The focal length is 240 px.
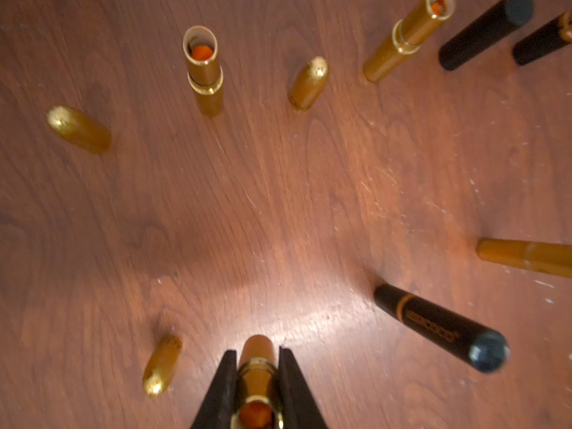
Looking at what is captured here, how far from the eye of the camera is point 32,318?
14.5cm

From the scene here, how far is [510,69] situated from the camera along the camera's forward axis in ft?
0.715

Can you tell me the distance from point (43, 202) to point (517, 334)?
384 millimetres

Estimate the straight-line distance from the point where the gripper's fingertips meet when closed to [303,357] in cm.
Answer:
10.7

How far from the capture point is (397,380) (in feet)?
0.665

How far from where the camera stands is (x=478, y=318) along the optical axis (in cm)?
21.8

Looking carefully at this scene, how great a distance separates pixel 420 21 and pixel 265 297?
0.599 ft

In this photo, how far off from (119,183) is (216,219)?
70 millimetres

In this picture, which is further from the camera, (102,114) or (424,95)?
(424,95)

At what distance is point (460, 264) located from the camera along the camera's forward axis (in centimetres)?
21.3

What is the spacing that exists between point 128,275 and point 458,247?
0.256 meters

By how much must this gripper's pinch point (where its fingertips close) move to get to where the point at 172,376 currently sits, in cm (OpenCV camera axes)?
(-6.1, 4.3, 4.9)

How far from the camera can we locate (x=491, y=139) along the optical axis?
0.216 metres

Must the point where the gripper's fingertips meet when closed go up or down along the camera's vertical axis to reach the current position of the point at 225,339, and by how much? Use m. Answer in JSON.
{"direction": "down", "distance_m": 0.034}

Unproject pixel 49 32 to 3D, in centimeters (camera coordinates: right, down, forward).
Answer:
(-15.7, -11.3, 14.6)

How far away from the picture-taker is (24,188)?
0.143 m

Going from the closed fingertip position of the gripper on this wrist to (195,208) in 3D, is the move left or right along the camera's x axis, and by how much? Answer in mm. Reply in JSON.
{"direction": "left", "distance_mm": 55}

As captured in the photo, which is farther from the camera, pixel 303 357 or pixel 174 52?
pixel 303 357

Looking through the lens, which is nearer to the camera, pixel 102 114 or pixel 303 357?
pixel 102 114

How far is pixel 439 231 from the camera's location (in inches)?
8.19

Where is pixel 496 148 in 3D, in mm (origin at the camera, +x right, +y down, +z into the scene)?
(168, -50, 217)

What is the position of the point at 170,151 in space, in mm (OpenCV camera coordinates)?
(-82, -41, 162)

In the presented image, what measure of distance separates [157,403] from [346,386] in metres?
0.144

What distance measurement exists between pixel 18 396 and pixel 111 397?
0.203 ft

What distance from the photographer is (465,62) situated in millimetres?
197
